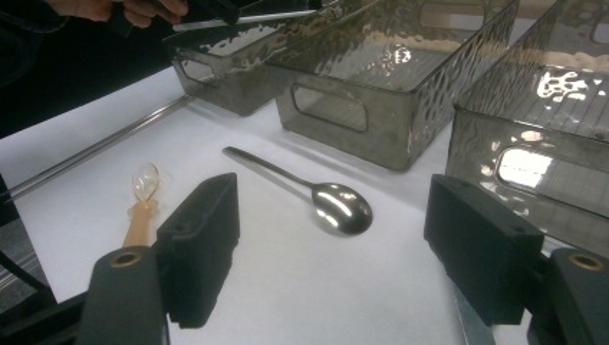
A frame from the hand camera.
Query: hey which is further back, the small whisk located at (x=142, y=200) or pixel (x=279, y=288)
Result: The small whisk located at (x=142, y=200)
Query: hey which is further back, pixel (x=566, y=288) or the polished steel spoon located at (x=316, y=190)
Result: The polished steel spoon located at (x=316, y=190)
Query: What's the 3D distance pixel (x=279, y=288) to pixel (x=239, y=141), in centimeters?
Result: 18.5 cm
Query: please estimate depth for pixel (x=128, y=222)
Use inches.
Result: 10.8 in
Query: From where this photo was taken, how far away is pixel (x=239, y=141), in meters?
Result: 0.342 m
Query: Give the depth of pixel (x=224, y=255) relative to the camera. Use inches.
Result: 3.3 in
